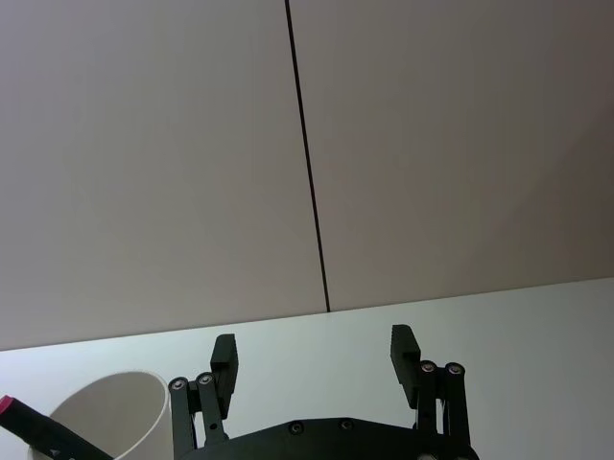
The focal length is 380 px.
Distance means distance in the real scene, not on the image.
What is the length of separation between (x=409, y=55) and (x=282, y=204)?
0.22 m

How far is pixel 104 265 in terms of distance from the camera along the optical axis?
509mm

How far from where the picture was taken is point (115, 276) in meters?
0.52

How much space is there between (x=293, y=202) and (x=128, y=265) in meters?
0.24

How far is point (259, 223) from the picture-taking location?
481 millimetres

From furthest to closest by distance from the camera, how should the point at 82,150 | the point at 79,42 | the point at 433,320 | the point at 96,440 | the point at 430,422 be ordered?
the point at 433,320 → the point at 82,150 → the point at 79,42 → the point at 96,440 → the point at 430,422

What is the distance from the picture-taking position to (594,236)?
19.00 inches

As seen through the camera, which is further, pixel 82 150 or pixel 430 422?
pixel 82 150

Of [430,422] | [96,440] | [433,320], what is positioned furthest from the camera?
[433,320]

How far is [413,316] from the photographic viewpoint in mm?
502

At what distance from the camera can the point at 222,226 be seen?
0.48 metres

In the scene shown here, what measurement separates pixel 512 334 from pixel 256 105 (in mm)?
402

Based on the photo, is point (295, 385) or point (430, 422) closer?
point (430, 422)

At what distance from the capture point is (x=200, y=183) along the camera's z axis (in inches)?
18.06

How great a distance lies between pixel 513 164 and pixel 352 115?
201mm

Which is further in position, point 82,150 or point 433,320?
point 433,320

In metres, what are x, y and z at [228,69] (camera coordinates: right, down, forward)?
(-0.082, -0.174, 0.405)

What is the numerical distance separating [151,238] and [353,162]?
10.90 inches

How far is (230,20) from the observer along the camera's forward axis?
385mm

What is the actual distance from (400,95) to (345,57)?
7.2 cm

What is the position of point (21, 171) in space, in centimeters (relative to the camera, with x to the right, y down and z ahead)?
(-34.4, -7.2, 45.4)

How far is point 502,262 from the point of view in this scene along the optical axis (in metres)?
0.50

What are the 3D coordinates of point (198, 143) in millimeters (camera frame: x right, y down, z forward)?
(-125, -101, 439)
